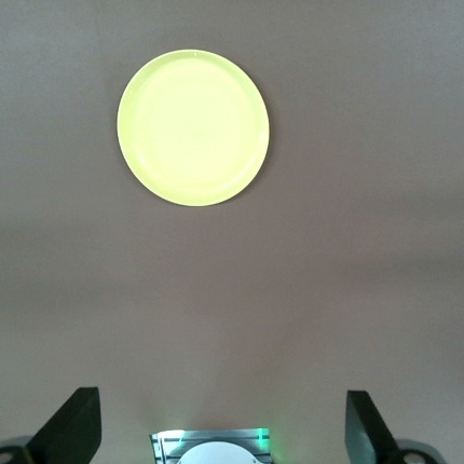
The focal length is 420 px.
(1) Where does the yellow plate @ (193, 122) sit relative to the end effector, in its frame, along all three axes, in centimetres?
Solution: 6.2 to the left, 17.4 up, 37.8 forward
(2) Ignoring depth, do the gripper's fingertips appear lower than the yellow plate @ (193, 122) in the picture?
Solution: yes
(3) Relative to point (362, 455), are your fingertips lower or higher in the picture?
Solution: higher
